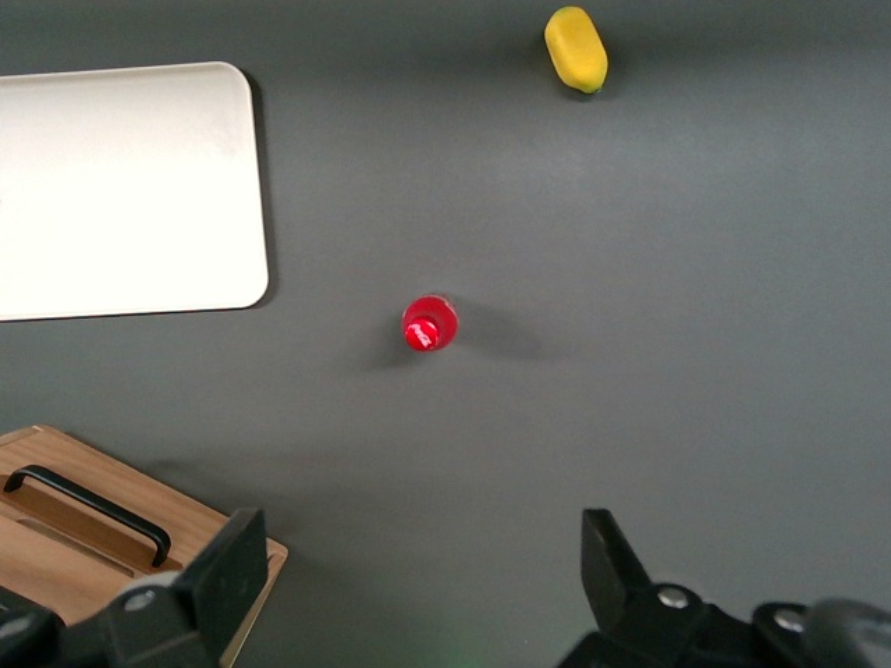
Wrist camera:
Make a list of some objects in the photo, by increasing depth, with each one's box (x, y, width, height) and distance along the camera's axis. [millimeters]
1. red bottle: [402, 295, 57, 57]; 448 mm
2. wooden box: [0, 426, 288, 241]; 482 mm
3. white tray: [0, 63, 267, 257]; 614 mm

